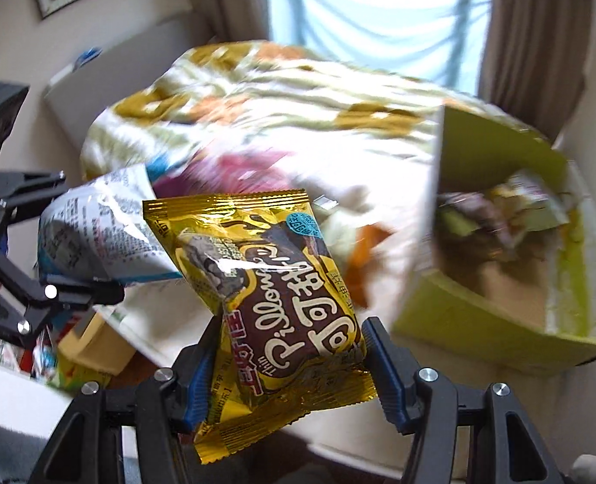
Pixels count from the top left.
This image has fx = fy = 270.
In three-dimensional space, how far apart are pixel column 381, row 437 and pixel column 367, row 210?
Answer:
My estimate is 26.3 centimeters.
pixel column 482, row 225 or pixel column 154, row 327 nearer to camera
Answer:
Looks like pixel column 482, row 225.
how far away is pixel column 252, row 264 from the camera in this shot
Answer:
About 8.9 centimeters from the camera.
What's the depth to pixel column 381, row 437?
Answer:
18.2 centimeters from the camera.
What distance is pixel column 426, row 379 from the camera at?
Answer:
6.4 centimeters, roughly.
